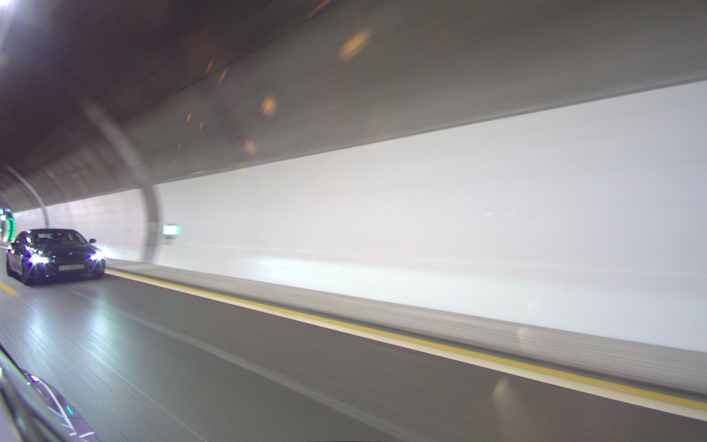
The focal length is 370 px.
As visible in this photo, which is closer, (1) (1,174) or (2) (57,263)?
(2) (57,263)

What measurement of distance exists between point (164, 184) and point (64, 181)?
40.0ft

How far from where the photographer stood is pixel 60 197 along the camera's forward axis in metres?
23.3

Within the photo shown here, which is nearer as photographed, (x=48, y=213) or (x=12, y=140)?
(x=12, y=140)

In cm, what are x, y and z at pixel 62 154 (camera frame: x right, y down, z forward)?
(-1408, -314, 1810)

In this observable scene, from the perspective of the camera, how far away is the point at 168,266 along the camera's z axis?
13.2 m

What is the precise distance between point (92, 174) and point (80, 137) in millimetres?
2827

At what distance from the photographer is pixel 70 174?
19649mm

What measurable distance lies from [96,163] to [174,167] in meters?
6.72

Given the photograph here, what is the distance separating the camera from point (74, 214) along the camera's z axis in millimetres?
22443

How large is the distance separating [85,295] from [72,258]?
3.87m

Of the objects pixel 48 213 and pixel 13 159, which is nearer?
pixel 13 159

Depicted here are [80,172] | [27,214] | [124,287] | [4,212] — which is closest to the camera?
[124,287]

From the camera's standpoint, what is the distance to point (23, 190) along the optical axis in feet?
93.2

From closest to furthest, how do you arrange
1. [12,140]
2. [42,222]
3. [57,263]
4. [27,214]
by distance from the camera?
[57,263] < [12,140] < [42,222] < [27,214]

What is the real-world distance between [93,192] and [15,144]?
6.61 metres

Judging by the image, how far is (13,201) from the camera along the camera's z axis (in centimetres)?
3404

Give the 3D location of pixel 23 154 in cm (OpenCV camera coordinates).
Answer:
(-1889, -370, 2141)

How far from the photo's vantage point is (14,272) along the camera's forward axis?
35.2 ft

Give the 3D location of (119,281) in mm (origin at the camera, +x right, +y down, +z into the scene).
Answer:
(-6506, 1713, 10435)

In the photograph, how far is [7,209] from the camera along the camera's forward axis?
3870cm

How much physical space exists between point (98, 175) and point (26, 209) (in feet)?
72.1

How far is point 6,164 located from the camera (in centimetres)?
2519
